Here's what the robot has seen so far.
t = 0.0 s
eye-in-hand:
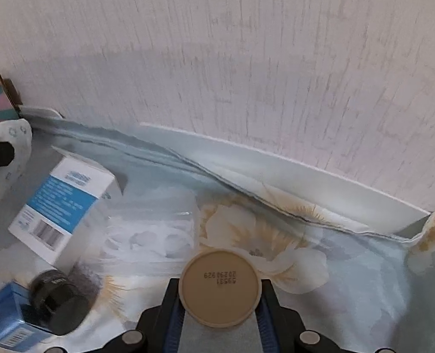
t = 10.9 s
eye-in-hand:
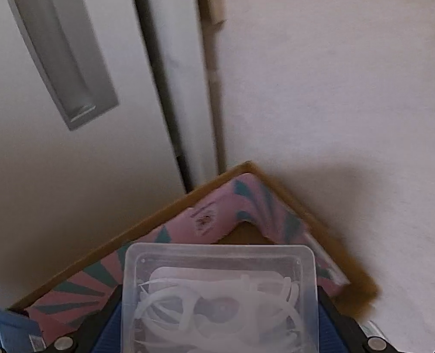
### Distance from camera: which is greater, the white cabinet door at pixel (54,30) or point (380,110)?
white cabinet door at pixel (54,30)

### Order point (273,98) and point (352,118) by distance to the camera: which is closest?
point (352,118)

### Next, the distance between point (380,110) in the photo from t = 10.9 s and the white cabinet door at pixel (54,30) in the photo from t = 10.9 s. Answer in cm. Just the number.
24.8

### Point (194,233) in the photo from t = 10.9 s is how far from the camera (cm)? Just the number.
25.9

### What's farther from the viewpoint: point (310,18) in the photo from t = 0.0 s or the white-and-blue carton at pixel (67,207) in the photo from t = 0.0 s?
white-and-blue carton at pixel (67,207) in the photo from t = 0.0 s

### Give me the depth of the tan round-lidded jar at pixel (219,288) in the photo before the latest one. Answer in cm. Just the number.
9.5

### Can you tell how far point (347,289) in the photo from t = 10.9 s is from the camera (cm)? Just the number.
17.3

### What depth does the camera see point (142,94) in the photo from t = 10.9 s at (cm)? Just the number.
27.2

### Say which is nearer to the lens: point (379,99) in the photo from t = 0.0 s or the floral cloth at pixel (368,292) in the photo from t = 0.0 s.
point (379,99) in the photo from t = 0.0 s

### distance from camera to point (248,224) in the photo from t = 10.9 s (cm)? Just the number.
28.8

